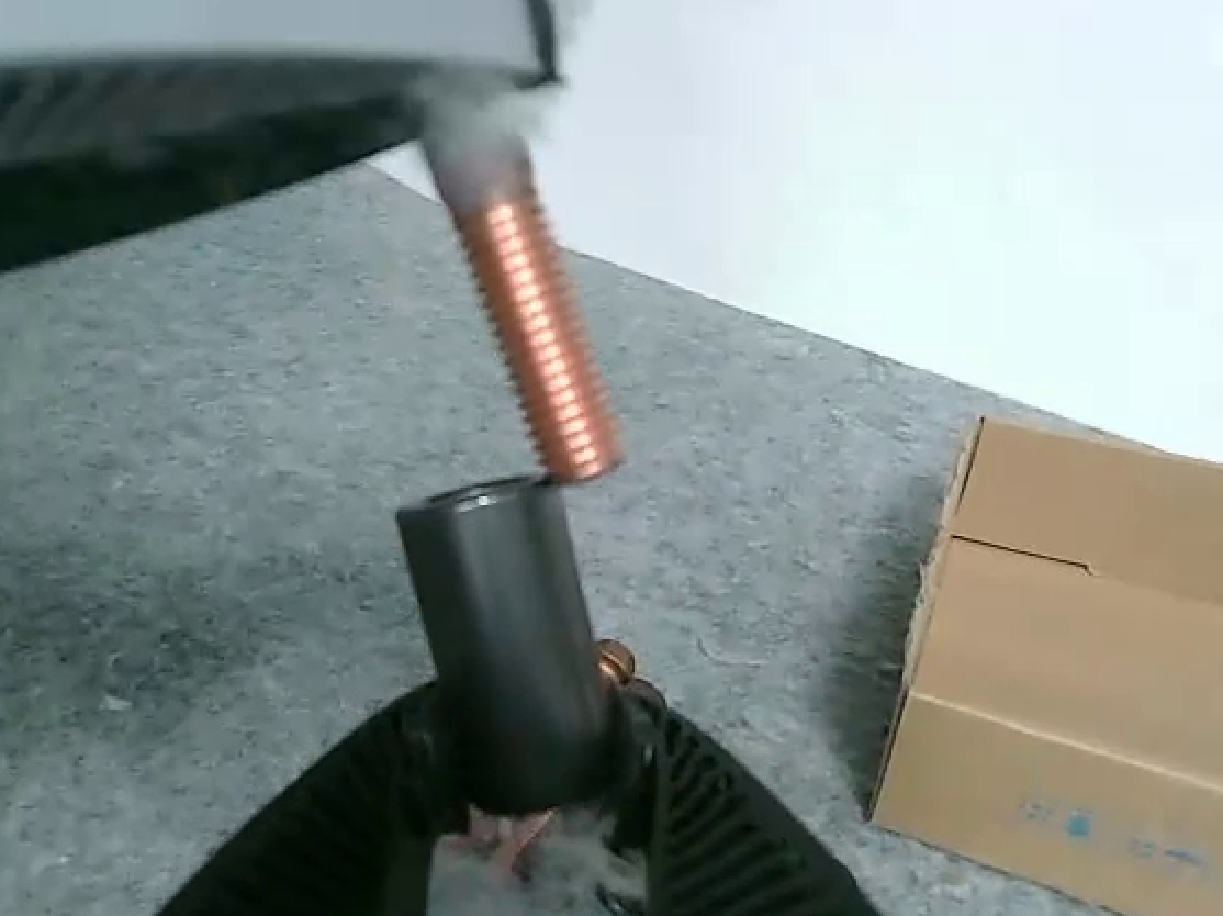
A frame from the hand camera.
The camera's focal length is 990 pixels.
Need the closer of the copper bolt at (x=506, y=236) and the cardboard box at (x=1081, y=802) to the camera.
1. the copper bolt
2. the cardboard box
1. the copper bolt

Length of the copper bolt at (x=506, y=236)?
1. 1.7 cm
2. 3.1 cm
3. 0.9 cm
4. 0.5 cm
2. 3.1 cm

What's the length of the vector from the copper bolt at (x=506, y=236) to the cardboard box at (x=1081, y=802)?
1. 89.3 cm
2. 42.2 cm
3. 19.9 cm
3. 19.9 cm

